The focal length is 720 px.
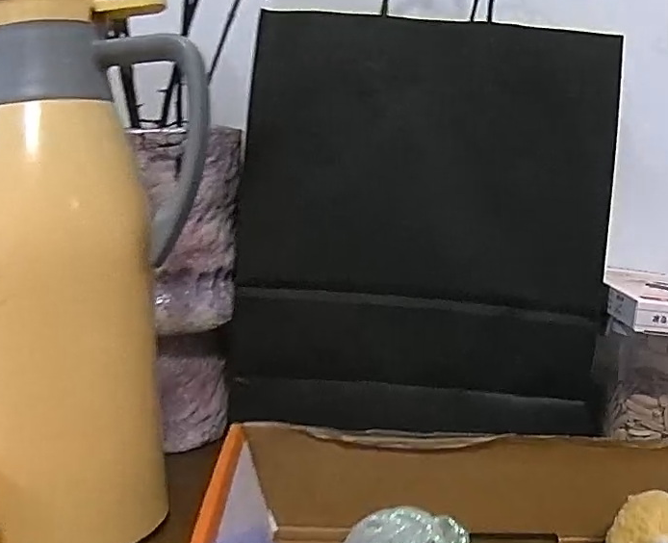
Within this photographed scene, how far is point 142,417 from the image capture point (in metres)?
0.392

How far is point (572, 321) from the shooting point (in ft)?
1.566

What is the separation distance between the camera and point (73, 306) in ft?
1.144

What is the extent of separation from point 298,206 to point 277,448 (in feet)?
0.591

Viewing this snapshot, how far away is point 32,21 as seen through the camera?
0.342m

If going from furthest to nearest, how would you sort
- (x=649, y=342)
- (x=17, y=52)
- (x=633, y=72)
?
1. (x=633, y=72)
2. (x=649, y=342)
3. (x=17, y=52)

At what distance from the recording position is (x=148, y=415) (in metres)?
0.398

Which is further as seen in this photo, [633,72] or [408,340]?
[633,72]

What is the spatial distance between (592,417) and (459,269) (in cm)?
15.2

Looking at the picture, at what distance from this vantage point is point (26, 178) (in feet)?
1.110

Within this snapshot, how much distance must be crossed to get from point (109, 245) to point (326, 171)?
0.586 ft

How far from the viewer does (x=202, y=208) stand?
1.634ft

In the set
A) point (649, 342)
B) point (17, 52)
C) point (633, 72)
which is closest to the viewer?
point (17, 52)

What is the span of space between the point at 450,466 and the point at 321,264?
17.5 cm

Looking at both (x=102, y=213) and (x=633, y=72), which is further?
(x=633, y=72)

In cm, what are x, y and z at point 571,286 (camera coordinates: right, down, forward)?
(16.2, 0.6, 47.6)

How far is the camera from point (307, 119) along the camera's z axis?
489 mm

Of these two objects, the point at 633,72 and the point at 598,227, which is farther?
the point at 633,72

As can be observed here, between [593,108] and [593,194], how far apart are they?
0.061 meters

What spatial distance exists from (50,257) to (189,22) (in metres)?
0.193

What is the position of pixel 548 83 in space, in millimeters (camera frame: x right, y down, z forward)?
(140, -135, 465)

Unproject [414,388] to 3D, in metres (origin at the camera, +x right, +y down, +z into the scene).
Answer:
(0.057, 0.082, 0.498)

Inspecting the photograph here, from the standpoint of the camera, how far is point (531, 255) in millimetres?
479
